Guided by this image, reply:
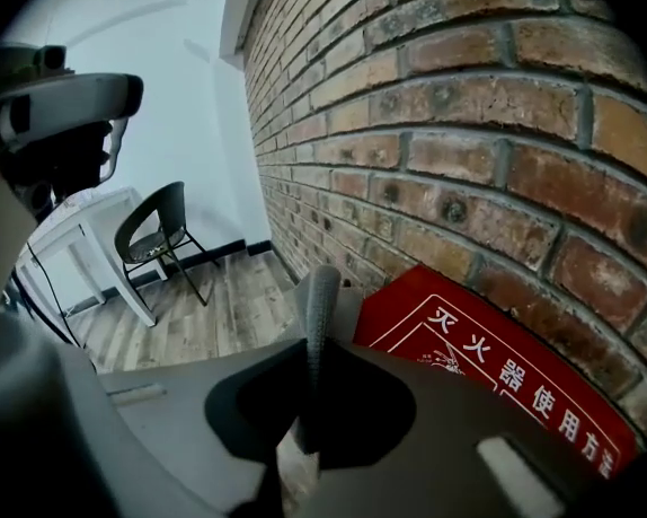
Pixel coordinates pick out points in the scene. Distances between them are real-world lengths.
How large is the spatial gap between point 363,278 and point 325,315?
28.3 centimetres

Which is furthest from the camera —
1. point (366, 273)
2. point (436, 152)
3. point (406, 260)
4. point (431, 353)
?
point (366, 273)

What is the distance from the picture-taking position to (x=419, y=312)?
14.5cm

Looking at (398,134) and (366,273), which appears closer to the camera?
(398,134)

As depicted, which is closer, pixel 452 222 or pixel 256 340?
pixel 452 222

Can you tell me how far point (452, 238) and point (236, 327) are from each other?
89.4cm

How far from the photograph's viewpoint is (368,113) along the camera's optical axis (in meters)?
0.206

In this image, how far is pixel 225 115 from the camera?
0.780m

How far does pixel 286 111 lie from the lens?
1.342 feet

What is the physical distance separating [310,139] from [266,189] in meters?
0.663

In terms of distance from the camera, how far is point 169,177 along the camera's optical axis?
0.874 metres

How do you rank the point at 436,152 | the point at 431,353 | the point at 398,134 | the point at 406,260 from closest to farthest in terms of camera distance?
1. the point at 431,353
2. the point at 436,152
3. the point at 398,134
4. the point at 406,260

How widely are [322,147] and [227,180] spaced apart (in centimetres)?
104.6

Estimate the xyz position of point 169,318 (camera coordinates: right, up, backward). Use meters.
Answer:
(-0.934, -0.369, -0.788)

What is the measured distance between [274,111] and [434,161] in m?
0.614

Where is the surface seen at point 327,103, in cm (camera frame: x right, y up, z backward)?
(1.0, 30.5, -26.4)

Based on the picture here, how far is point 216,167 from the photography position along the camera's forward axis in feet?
3.217

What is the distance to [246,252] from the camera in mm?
1368

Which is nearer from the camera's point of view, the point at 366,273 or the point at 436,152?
the point at 436,152

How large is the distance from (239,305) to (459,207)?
3.274 ft

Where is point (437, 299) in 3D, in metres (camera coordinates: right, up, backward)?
(0.115, -0.041, -0.152)

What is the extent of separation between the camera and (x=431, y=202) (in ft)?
0.607

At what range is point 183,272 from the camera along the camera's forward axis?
0.802 m
